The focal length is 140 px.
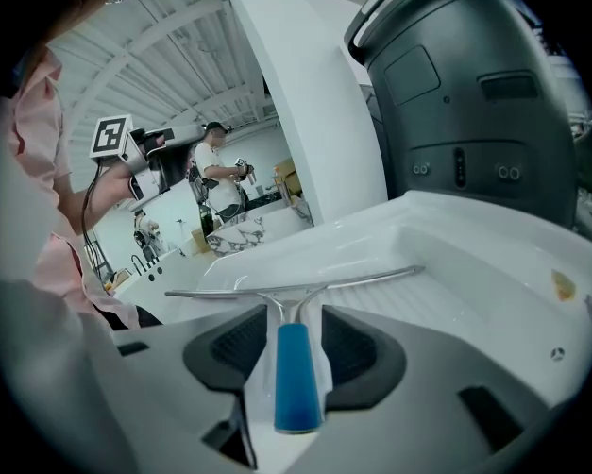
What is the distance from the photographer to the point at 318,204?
399mm

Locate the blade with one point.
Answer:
(296, 290)

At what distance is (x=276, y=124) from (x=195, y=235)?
339.9 centimetres

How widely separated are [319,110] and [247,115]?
12.029ft

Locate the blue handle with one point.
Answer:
[296,373]

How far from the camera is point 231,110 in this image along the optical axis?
2.236m

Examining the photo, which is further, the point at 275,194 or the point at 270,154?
the point at 270,154

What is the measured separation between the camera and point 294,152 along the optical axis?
0.453 metres

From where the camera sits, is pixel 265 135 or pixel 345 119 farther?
pixel 265 135

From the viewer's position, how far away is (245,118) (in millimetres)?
2776

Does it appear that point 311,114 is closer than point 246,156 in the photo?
Yes

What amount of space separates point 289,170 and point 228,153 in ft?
9.113

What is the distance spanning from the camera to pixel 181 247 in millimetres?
3412

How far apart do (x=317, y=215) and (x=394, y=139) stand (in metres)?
0.359

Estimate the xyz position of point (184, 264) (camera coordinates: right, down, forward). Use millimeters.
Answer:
(-2150, 543, 2313)

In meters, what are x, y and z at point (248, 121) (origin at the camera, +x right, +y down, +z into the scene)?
(-1.204, -2.968, 2.952)

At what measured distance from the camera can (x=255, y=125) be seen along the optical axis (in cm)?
289.1

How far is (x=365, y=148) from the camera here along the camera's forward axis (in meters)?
0.353

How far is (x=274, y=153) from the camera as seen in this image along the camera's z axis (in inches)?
133.01
